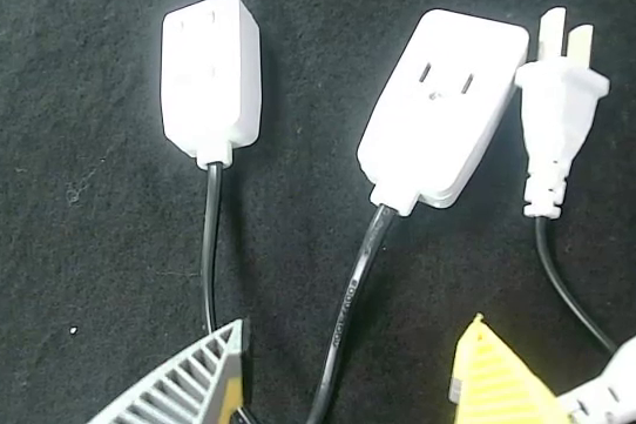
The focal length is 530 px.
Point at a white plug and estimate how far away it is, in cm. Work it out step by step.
Pixel: (562, 91)
Edges: (522, 103), (590, 129)
Span in pixels = sqrt((590 - 522)**2 + (129 - 103)**2) = 73 px
Actual span ~ 1.9 cm
Depth = focal length * actual span / span in pixels = 530 * 1.9 / 73 = 13.8 cm
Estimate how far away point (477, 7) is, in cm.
16.5
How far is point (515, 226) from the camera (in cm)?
14.4
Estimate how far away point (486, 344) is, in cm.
11.5
